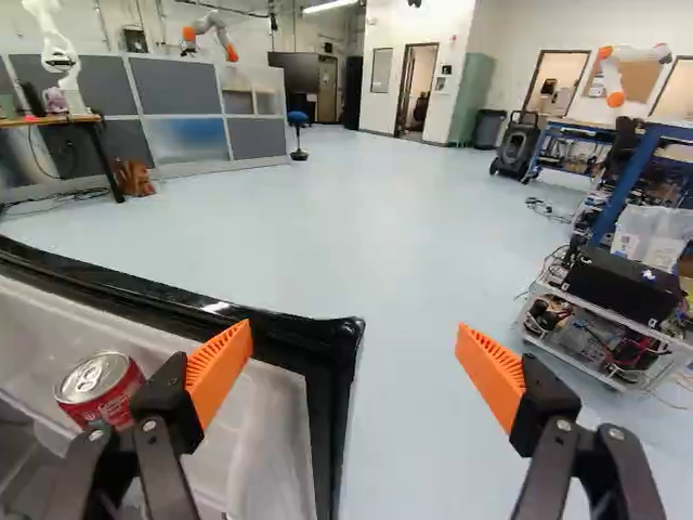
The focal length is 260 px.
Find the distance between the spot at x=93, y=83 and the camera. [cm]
231.9cm
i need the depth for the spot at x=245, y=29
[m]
6.638m
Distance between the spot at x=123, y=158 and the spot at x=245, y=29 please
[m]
6.476m
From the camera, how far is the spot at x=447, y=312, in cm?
141.9cm
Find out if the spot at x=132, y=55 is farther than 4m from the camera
No
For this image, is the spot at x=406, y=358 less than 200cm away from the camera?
Yes
